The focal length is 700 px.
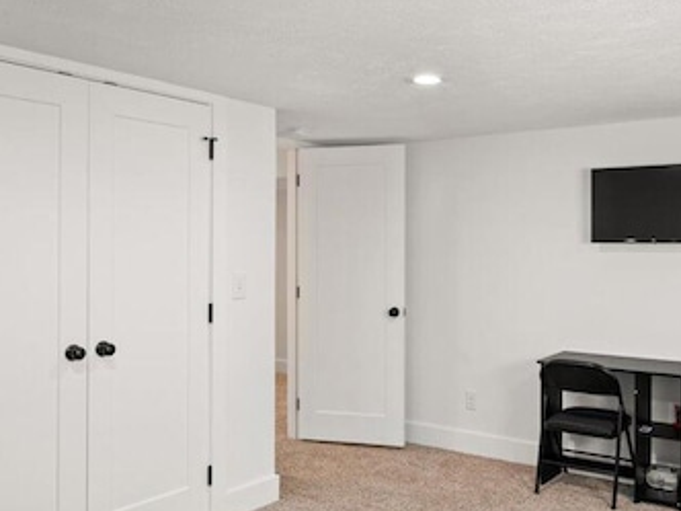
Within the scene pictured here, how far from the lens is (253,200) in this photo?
4052mm

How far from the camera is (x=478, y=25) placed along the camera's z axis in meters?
2.50

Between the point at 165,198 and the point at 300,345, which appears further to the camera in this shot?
the point at 300,345

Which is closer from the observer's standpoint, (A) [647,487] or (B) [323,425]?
(A) [647,487]

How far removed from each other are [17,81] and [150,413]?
1.60 metres

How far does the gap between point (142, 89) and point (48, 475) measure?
1.78m

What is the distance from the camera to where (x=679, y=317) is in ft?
13.2

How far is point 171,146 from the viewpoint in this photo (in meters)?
3.64

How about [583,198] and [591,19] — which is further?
[583,198]

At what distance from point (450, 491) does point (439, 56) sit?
101 inches

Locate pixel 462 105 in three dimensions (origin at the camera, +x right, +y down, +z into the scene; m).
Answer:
(0.69, -0.84, 3.89)

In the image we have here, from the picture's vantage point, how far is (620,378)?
419cm

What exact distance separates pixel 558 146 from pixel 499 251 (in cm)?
83

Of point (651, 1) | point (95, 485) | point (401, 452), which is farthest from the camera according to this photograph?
point (401, 452)

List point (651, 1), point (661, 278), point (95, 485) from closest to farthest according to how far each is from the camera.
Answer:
point (651, 1) → point (95, 485) → point (661, 278)

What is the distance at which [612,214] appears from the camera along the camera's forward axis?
13.9ft

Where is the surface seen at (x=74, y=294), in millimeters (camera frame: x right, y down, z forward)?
(-1142, 173, 3291)

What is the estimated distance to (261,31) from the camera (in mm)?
2691

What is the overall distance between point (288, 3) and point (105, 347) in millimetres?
1826

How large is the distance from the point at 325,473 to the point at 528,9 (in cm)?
327

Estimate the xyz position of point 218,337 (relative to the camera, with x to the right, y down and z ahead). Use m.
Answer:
(-0.63, 0.44, 3.85)

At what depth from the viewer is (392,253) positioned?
5.08 metres

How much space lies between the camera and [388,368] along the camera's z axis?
5.07 meters
